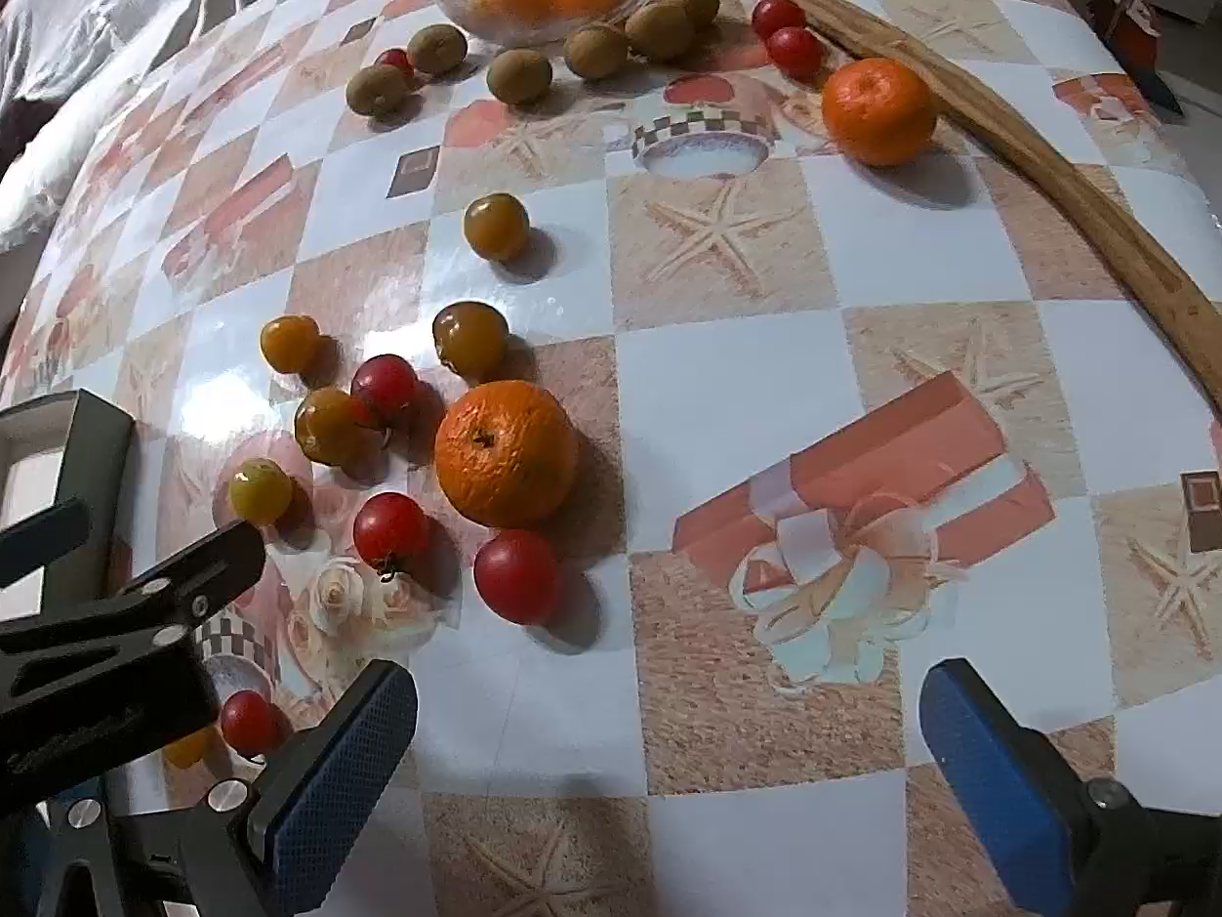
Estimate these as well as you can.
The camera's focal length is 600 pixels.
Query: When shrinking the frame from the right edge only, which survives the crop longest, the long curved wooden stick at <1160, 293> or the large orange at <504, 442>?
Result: the large orange
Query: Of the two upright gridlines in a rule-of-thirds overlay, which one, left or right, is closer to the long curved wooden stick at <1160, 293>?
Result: right
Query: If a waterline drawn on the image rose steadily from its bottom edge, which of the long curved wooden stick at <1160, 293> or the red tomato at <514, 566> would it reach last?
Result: the long curved wooden stick
